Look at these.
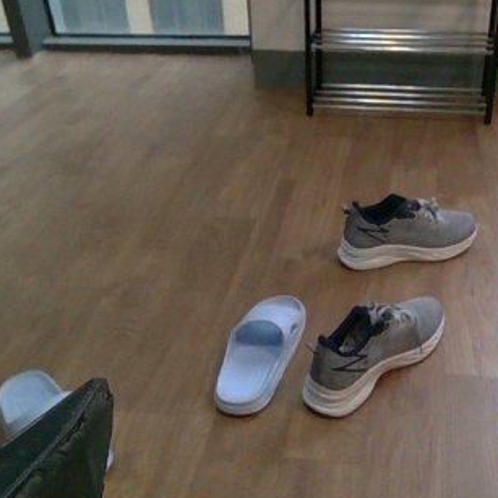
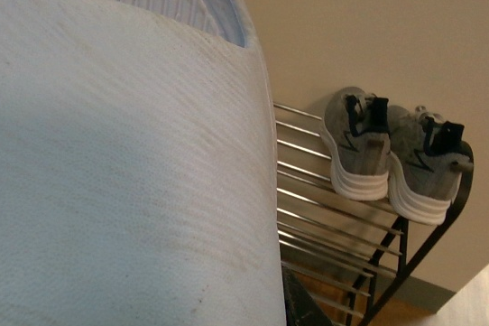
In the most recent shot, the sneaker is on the right.
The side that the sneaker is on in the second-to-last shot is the right.
